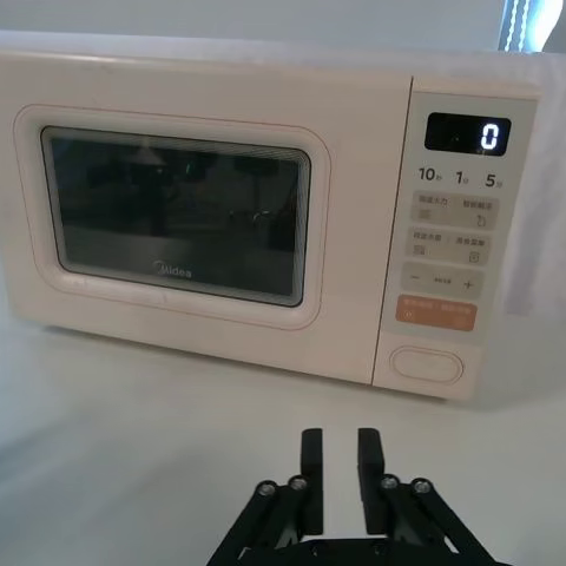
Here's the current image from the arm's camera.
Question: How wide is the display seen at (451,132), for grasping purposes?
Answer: roughly 2.3 centimeters

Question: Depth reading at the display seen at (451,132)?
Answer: roughly 30.6 centimeters

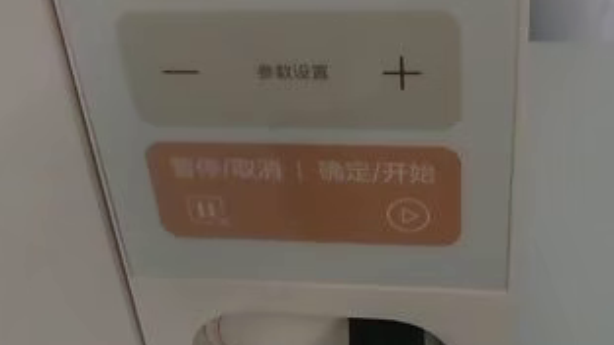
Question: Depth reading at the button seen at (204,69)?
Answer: roughly 13.5 centimeters

